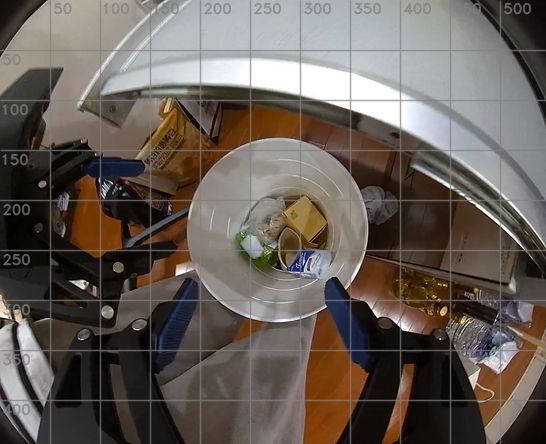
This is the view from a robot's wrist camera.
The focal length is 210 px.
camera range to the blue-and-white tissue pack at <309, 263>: 38 cm
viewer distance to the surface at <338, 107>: 6 cm
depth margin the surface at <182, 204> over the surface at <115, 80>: 81 cm
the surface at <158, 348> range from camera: 6 cm
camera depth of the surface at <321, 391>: 70 cm
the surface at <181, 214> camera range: 76 cm
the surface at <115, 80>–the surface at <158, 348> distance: 19 cm
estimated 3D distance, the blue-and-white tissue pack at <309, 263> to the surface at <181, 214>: 57 cm
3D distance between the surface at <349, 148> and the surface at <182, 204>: 77 cm
